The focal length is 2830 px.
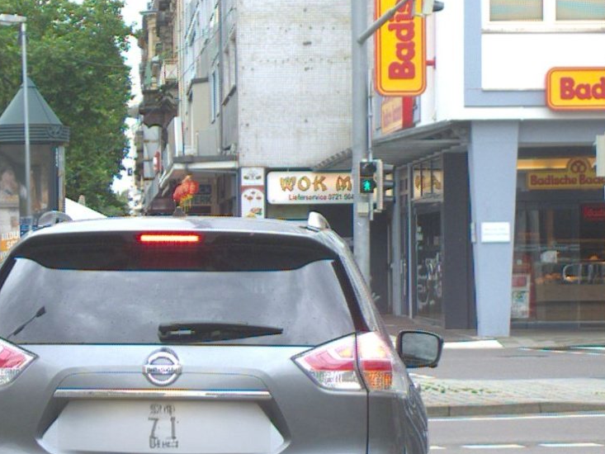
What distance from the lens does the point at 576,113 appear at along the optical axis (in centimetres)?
4921

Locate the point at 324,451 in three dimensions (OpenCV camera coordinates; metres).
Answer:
(0.07, 0.72, 9.15)

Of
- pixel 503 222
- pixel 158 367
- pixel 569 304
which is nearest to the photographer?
pixel 158 367

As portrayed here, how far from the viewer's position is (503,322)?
4950 centimetres

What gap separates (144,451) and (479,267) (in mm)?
44672

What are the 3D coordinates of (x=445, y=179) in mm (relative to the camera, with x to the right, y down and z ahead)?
(2913, -961, 58082)

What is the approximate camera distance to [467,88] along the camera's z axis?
165 feet

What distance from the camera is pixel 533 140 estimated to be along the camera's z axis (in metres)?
49.4

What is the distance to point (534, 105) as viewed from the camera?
1935 inches

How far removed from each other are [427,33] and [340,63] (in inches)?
478

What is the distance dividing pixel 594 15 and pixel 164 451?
40923mm

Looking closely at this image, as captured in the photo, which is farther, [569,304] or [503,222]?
[569,304]

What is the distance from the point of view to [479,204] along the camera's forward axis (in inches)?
2114

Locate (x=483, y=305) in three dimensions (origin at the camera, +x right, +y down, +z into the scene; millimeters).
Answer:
(3408, 1467, 53577)

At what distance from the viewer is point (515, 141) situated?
4937 centimetres

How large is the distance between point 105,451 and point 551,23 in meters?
40.7

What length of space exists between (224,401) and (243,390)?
2.8 inches

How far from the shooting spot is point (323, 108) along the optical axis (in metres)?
63.3

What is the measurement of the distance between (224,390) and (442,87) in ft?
139

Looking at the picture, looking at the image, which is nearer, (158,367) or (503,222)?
(158,367)

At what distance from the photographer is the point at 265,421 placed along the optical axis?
30.1 feet

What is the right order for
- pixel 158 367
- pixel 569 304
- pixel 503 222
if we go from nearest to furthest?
pixel 158 367 < pixel 503 222 < pixel 569 304
